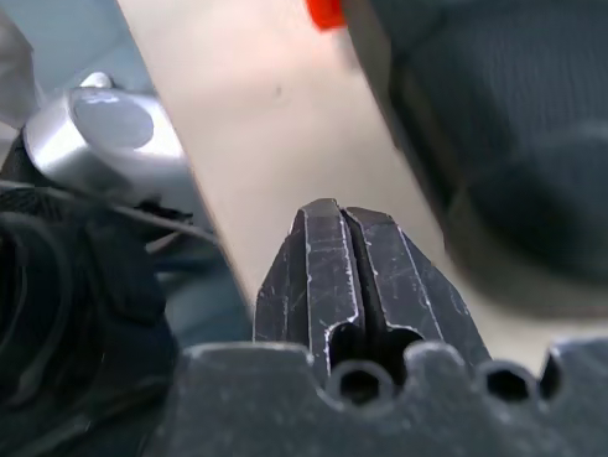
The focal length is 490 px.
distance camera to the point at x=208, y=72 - 17.2 cm
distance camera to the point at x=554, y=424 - 4.6 cm
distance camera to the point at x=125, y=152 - 38.9 cm
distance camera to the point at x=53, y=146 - 36.1 cm
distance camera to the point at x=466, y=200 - 13.3 cm
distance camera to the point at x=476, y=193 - 13.1 cm
